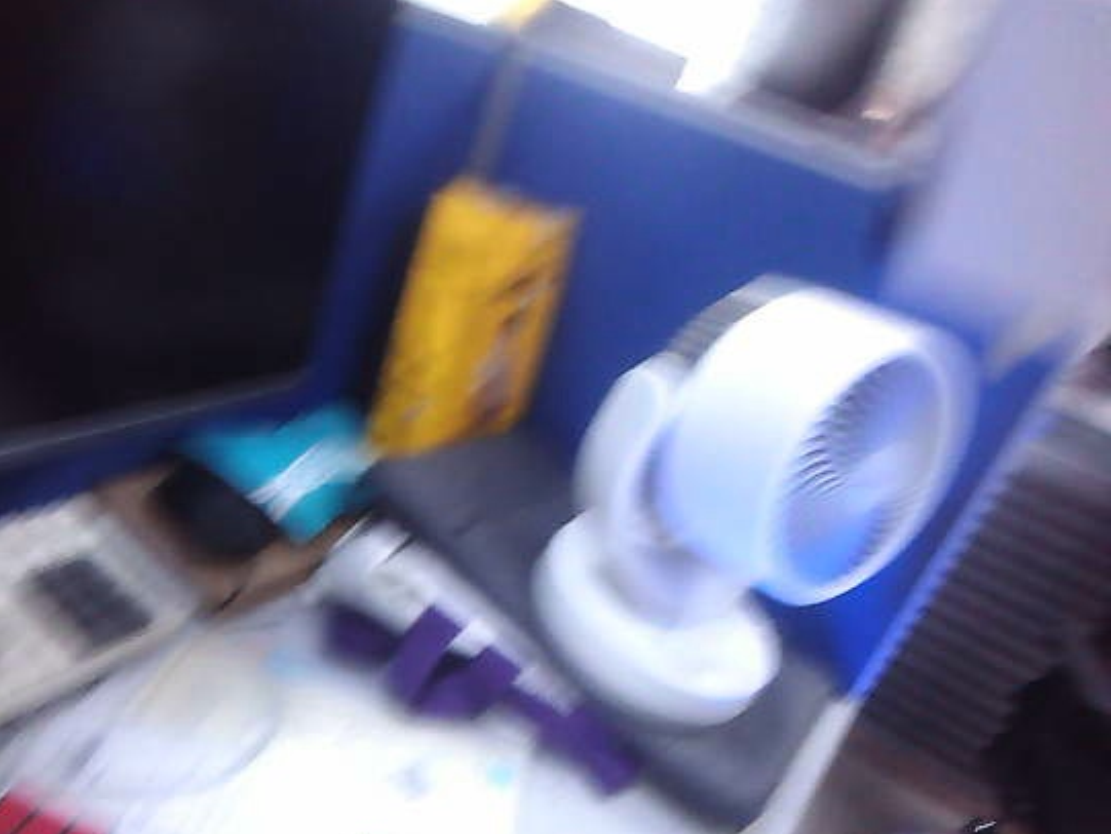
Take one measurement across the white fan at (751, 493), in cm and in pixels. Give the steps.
Real size ≈ 22.4 cm
Endpoints: (629, 373), (849, 589)
Size in the image = √((849 - 629)² + (589 - 373)²) = 308 px
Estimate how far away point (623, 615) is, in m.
0.724
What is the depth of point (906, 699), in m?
2.133
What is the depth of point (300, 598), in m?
0.791
